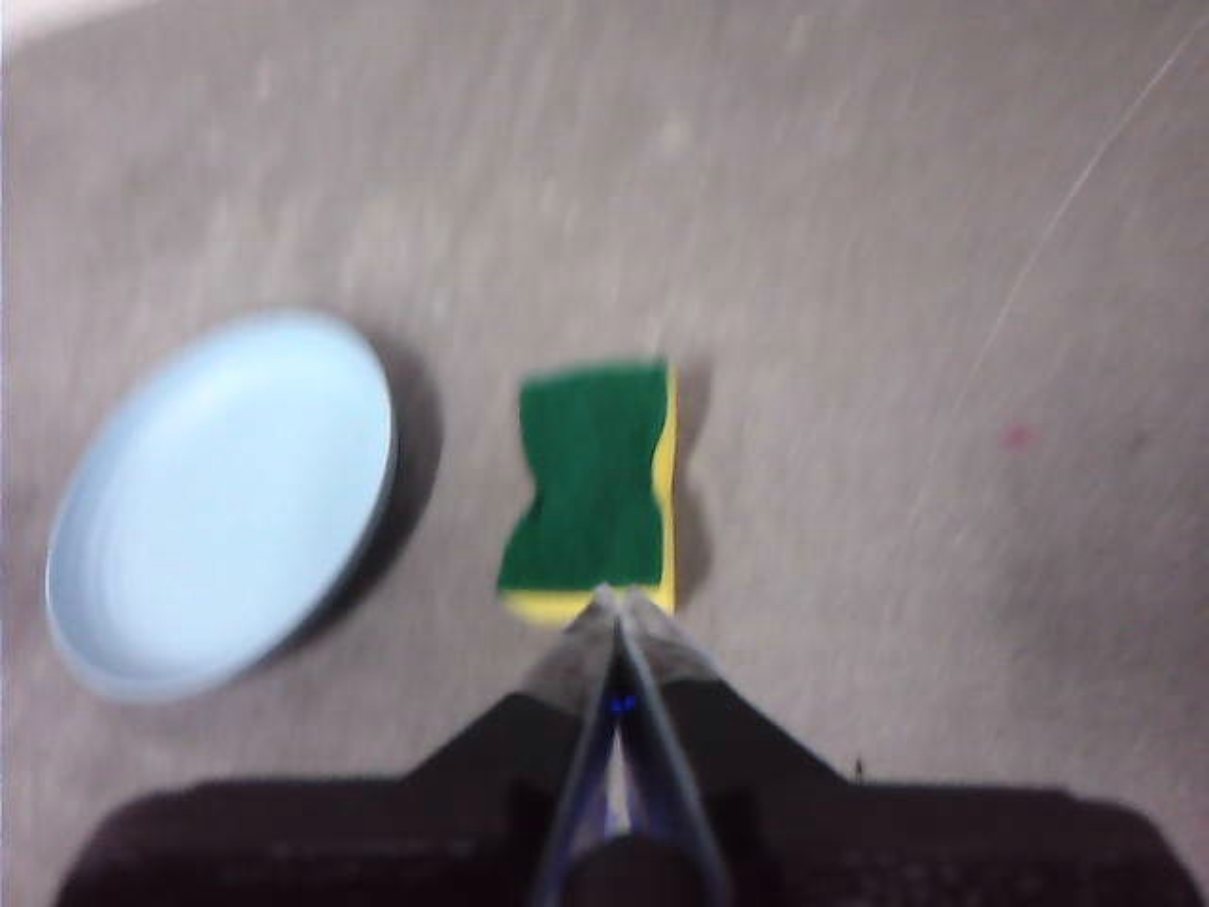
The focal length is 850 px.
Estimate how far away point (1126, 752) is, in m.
0.254
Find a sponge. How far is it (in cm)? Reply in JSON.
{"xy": [597, 424], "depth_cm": 33.4}
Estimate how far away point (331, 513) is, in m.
0.400
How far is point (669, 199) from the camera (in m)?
0.420
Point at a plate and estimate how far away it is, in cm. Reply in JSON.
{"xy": [220, 509], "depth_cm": 42.9}
